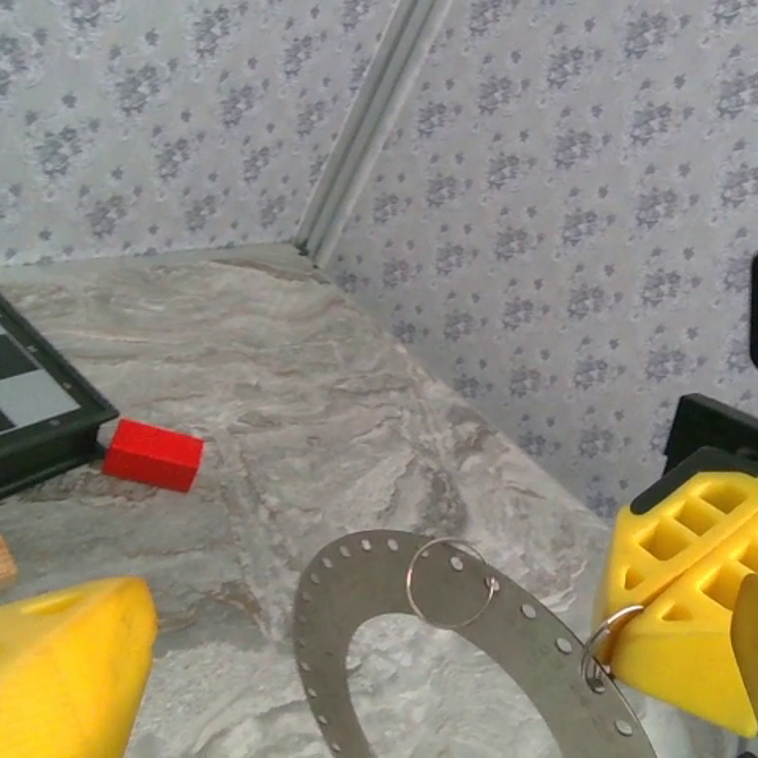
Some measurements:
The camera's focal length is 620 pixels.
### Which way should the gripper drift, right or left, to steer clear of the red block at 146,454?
right

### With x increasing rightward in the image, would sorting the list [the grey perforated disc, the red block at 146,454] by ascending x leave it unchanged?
no

